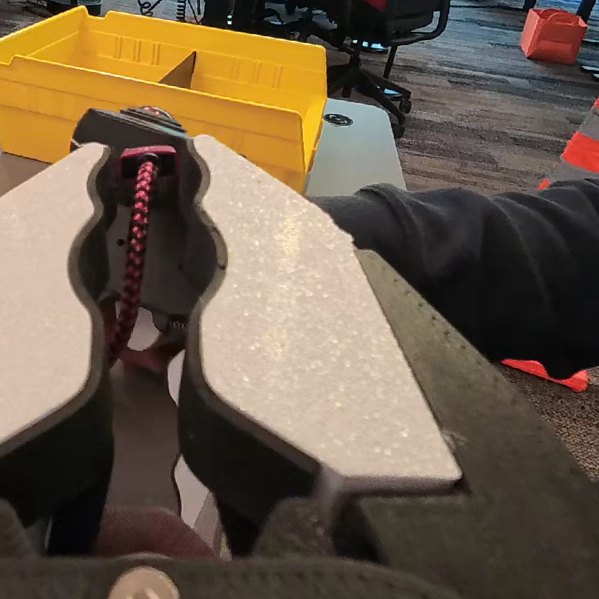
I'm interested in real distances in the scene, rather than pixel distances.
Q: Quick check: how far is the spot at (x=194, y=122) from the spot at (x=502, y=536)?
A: Around 42.9 cm.
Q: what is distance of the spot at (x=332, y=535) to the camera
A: Around 6.8 cm.
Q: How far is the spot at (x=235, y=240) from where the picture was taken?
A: Around 9.6 cm.
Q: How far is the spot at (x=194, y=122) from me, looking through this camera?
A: Around 45.3 cm.
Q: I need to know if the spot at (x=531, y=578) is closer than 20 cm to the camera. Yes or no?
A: Yes.
